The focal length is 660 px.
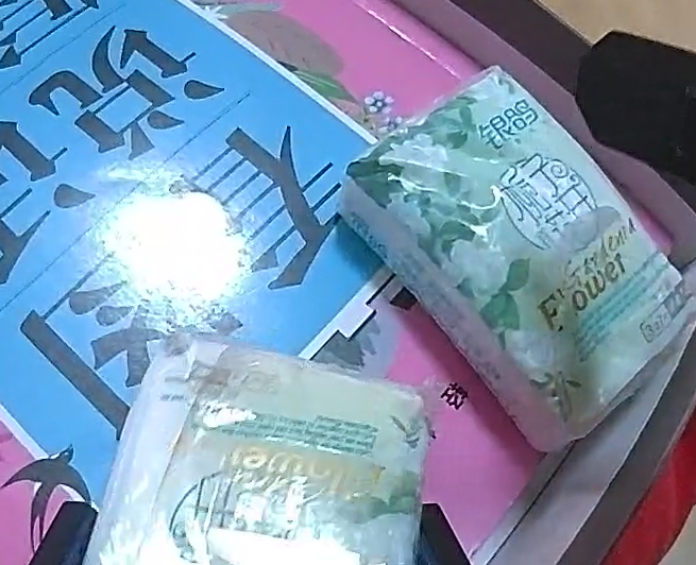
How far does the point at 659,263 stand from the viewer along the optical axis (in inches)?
5.52

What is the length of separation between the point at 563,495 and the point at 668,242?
8.6 centimetres

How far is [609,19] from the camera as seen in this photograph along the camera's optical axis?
0.230m

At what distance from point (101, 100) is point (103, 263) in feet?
0.158

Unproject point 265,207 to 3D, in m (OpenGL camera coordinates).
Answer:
(-0.020, 0.018, -0.158)

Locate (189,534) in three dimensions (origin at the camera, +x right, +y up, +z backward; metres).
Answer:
(-0.024, -0.038, -0.092)

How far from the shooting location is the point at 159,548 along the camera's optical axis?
0.090 metres

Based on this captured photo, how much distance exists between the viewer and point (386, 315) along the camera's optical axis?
0.155 metres

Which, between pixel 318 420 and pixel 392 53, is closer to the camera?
pixel 318 420

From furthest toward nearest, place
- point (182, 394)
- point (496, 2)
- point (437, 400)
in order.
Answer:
point (496, 2) > point (437, 400) > point (182, 394)

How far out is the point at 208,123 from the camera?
0.165 meters

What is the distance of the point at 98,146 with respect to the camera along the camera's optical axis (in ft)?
0.511

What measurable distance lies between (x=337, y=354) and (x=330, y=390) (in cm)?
3.4

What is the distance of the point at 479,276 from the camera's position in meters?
0.133

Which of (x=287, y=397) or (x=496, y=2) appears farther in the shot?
(x=496, y=2)

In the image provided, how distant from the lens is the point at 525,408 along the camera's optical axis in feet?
0.448

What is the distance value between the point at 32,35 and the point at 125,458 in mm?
133

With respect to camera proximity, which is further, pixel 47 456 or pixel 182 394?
pixel 47 456

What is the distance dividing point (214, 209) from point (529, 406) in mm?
86

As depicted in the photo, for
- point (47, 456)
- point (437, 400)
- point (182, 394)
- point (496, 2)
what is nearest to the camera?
point (182, 394)

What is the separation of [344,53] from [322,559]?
0.140m

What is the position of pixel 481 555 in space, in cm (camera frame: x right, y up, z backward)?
(3.2, -6.1, -13.8)

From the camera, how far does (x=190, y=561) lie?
0.295 feet
